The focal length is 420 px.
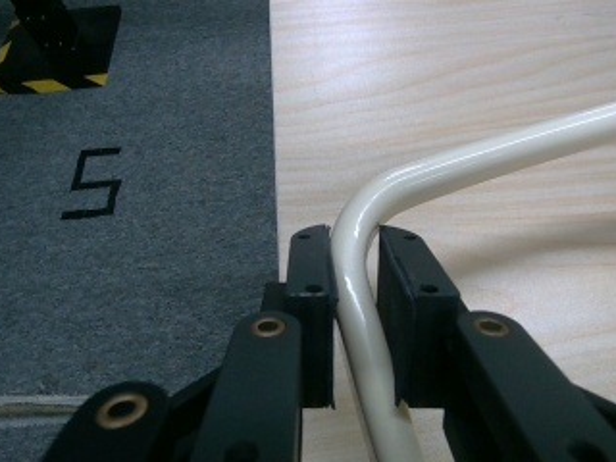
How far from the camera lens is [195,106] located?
109.0 cm

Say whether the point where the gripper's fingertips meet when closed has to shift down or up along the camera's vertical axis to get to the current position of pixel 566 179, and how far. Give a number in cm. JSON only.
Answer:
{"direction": "up", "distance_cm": 2.9}

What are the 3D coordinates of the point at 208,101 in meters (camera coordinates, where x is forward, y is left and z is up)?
(1.098, 0.259, 0.340)

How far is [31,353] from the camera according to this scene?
799 millimetres

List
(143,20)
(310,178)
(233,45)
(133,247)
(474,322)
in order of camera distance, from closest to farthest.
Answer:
(474,322), (310,178), (133,247), (233,45), (143,20)

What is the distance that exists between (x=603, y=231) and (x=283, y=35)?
17.9cm

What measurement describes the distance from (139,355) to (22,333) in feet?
0.803

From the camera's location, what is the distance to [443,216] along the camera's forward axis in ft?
0.542

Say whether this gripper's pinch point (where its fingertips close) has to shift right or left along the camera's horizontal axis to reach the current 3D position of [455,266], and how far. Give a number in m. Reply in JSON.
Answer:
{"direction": "right", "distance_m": 0.043}

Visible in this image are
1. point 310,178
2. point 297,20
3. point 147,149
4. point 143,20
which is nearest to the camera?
point 310,178

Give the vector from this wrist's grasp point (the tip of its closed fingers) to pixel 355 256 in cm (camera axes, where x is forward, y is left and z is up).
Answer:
(-2.3, 0.2, 0.2)

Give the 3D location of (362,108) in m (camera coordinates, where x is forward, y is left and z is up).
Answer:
(0.196, -0.026, 0.058)

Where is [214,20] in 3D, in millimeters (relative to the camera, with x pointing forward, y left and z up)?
(1266, 282, 639)

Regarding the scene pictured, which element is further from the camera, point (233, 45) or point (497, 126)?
point (233, 45)

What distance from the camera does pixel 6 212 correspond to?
0.960m

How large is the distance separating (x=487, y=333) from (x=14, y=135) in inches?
51.15

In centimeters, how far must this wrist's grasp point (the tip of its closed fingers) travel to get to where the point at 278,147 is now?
9.0

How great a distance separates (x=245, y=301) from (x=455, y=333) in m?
0.781

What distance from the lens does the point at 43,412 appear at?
74.5 cm

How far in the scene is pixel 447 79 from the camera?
20.2cm

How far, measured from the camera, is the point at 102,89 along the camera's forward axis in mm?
1142

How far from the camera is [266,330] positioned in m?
0.072

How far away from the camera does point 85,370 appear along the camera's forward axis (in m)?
0.777

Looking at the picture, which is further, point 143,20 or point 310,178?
point 143,20

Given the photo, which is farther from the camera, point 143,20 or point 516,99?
point 143,20

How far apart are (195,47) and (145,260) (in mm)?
679

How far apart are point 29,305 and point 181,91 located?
63.1cm
